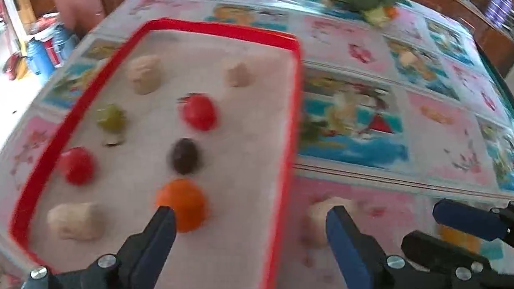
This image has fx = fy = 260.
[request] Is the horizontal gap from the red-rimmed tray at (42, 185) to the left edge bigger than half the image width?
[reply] no
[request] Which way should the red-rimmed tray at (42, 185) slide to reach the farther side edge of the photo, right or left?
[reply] right
